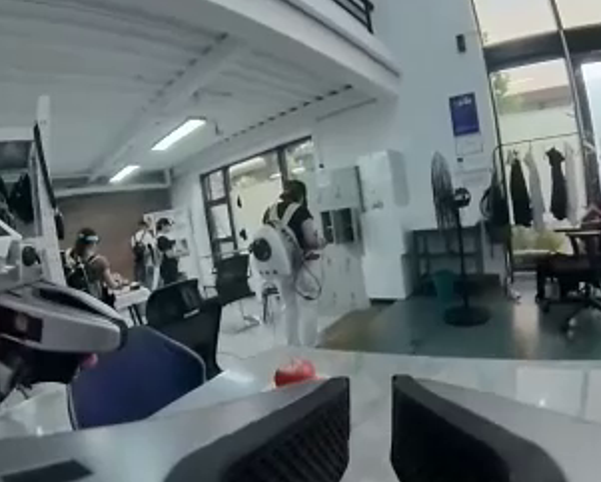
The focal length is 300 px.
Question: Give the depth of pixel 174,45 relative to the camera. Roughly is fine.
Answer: 2.2 meters

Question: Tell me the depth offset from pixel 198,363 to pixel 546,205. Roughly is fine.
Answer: 1.3 meters

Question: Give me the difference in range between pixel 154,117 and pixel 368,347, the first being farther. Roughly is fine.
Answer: 0.8 meters

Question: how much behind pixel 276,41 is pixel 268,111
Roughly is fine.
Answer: 2.1 meters

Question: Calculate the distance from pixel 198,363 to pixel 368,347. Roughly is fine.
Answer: 1.6 meters

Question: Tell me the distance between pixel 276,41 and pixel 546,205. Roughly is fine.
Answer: 2.8 meters

